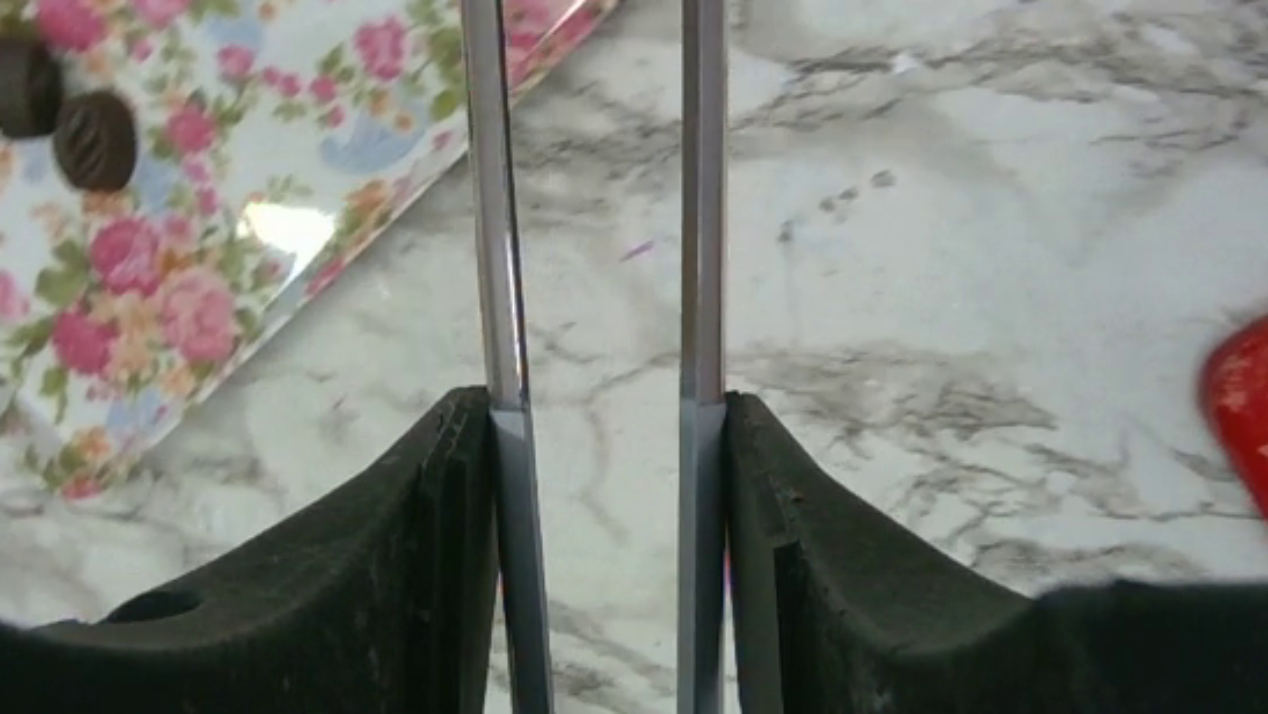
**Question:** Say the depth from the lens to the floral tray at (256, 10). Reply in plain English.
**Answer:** The floral tray at (256, 10) is at a depth of 33.5 centimeters.

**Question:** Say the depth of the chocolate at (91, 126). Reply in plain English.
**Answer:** The chocolate at (91, 126) is at a depth of 33.7 centimeters.

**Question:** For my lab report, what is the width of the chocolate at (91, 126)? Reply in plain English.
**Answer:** The physical width of the chocolate at (91, 126) comes out to 2.6 centimeters.

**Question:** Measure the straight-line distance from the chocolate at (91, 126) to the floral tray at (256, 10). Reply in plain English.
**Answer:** As the crow flies, the chocolate at (91, 126) to the floral tray at (256, 10) is 6.8 centimeters.

